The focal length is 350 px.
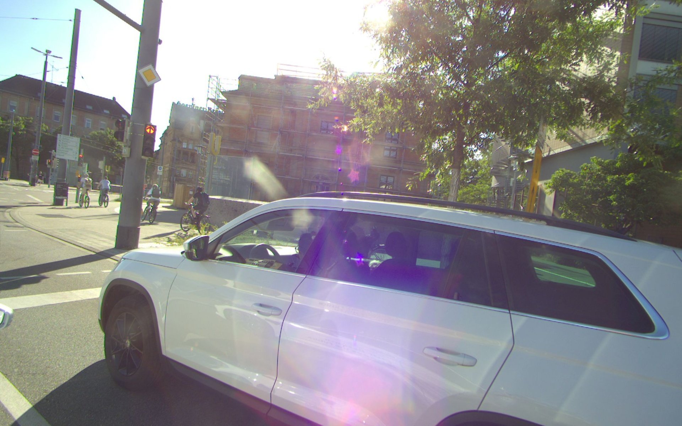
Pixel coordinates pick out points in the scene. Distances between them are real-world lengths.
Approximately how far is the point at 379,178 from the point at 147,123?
25722mm

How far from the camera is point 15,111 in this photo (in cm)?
6706

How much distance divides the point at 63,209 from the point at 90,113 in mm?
72463

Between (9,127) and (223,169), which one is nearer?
(223,169)

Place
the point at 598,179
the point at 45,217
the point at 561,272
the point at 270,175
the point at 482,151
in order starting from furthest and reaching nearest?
the point at 270,175 > the point at 598,179 > the point at 45,217 > the point at 482,151 > the point at 561,272

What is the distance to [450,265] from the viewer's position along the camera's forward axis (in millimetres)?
1850

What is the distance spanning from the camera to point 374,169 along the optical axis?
33191 mm

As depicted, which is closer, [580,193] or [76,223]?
[76,223]

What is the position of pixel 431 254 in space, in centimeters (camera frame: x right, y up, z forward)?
(45, -16, 179)

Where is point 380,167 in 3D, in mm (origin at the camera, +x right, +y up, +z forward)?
(3527, 4880, 32071)

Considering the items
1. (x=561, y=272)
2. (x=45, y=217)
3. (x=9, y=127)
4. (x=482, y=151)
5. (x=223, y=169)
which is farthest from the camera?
(x=9, y=127)

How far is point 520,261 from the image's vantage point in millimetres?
1633

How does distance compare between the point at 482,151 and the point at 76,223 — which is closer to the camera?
the point at 482,151

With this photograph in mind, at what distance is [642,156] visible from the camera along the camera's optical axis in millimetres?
3473

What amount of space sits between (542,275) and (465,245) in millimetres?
358

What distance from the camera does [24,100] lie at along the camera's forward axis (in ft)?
222

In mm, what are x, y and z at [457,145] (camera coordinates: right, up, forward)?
(1545, 995, 4723)

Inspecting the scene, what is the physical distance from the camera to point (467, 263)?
5.80 feet

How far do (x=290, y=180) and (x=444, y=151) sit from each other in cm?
2823

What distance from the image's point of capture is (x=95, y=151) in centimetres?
6783

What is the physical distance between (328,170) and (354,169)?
2431 millimetres

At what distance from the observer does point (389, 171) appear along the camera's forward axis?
33.2 m

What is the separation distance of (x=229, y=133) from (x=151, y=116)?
2579 cm
